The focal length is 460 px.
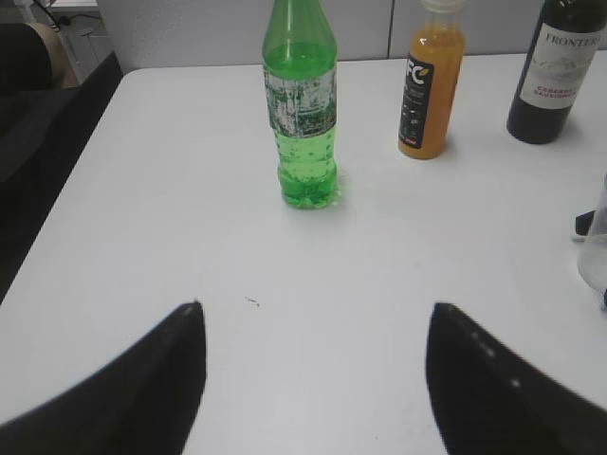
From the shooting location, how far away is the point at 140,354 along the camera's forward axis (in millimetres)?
89

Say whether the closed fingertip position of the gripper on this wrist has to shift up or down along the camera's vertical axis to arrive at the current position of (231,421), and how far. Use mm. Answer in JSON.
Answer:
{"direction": "down", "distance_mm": 106}

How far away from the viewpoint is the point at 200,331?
0.370ft

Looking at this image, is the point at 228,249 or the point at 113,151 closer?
the point at 228,249

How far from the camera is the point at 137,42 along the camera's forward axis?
0.643m

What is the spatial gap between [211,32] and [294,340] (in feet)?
1.509

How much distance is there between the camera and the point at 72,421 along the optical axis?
0.068 m

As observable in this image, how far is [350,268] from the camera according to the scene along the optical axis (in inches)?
15.73

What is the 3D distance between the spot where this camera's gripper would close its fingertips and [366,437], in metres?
0.218

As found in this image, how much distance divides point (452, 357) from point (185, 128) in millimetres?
499

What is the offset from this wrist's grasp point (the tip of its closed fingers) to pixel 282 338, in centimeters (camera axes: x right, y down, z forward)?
(-2.1, 6.2, 23.4)

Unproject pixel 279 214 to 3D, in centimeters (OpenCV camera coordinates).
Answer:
(-2.6, 0.0, 44.6)

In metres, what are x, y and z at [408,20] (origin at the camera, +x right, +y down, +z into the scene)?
(0.136, -0.261, 0.628)

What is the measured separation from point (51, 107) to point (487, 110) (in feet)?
1.840

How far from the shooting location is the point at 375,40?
64.8 centimetres

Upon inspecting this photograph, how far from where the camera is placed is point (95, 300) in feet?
1.249

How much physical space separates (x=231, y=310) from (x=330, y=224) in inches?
4.91

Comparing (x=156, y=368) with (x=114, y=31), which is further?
(x=114, y=31)

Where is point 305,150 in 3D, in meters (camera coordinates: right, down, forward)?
(-0.001, -0.055, 0.396)

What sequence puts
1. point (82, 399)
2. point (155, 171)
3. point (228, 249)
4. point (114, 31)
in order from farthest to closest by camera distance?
point (114, 31)
point (155, 171)
point (228, 249)
point (82, 399)

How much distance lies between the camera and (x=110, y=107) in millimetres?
584

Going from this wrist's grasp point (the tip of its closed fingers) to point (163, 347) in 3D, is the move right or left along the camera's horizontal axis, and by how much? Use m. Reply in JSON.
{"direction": "left", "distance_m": 0.030}

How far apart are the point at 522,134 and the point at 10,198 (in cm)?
57.2

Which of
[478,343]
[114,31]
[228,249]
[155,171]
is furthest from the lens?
[114,31]

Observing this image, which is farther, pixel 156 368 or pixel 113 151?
pixel 113 151

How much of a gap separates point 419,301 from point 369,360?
0.067 meters

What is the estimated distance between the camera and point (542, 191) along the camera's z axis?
0.463 m
